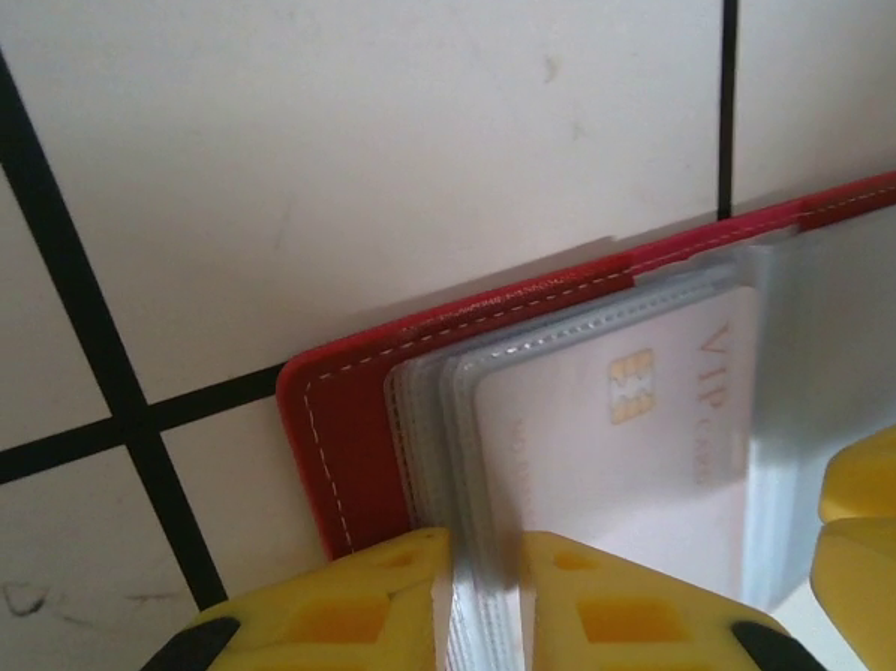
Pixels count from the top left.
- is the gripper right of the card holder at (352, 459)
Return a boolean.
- true
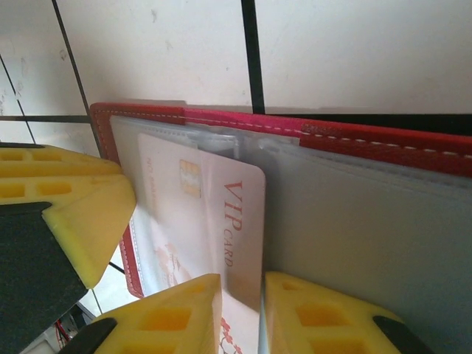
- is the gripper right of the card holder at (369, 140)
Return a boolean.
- false
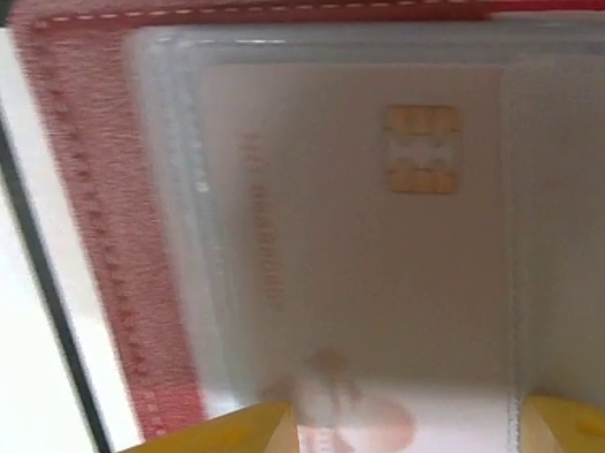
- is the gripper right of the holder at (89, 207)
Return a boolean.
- true
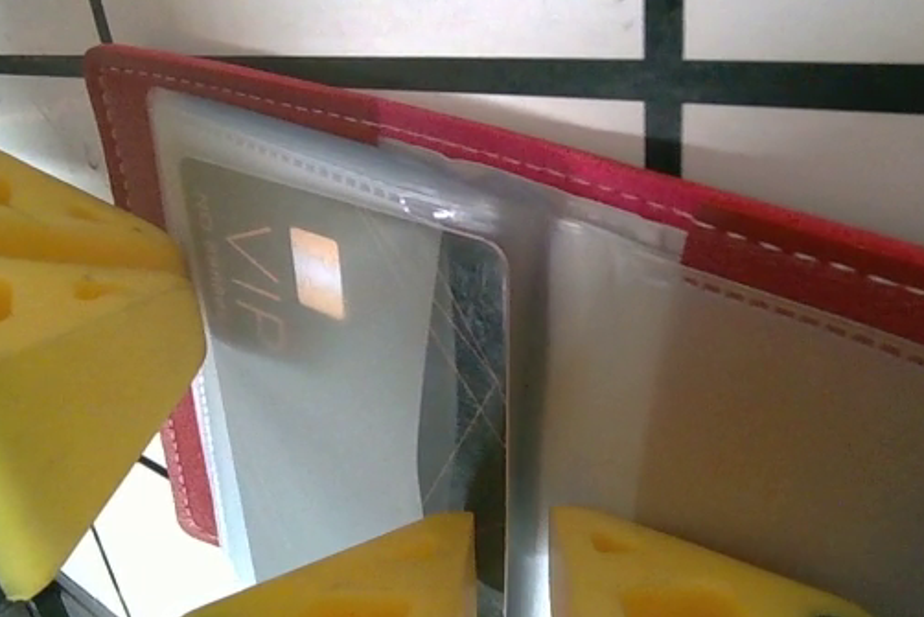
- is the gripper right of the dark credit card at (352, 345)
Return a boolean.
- true
